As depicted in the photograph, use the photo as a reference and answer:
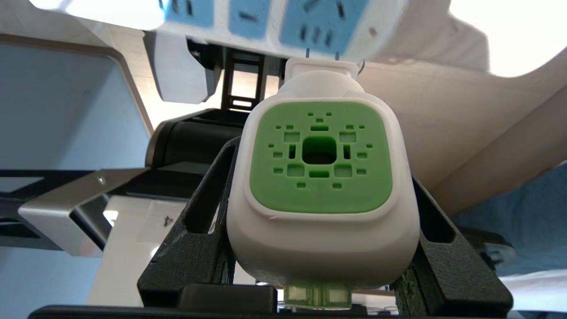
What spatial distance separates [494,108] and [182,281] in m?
1.588

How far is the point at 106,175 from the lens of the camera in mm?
340

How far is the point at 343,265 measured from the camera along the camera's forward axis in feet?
0.242

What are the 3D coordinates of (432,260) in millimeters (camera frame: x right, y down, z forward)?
(42, 28, 81)

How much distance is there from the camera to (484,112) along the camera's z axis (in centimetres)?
132.6

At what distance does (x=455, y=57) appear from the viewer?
0.182 m

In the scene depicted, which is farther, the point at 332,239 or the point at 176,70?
the point at 176,70

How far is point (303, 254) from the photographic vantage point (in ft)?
0.244

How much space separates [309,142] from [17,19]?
146.7 cm

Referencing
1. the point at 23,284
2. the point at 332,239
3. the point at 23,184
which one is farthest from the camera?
the point at 23,284

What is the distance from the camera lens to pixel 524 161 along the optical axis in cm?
132.7

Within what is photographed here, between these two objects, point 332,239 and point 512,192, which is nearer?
point 332,239

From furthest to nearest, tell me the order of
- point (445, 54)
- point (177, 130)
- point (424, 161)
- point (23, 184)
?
point (424, 161), point (177, 130), point (23, 184), point (445, 54)

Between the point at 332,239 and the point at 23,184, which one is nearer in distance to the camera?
the point at 332,239

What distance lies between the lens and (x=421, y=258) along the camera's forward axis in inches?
3.34

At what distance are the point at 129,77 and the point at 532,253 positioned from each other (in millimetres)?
1861

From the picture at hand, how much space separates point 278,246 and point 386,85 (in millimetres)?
1278

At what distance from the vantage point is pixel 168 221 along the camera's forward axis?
0.318 m

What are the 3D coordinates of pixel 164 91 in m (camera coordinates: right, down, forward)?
(-0.401, -0.228, 0.944)

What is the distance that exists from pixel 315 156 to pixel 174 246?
0.163 ft

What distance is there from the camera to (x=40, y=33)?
108.7cm

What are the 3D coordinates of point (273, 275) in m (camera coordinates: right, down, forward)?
(-0.003, 0.031, 0.078)

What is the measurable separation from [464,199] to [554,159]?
53.8cm
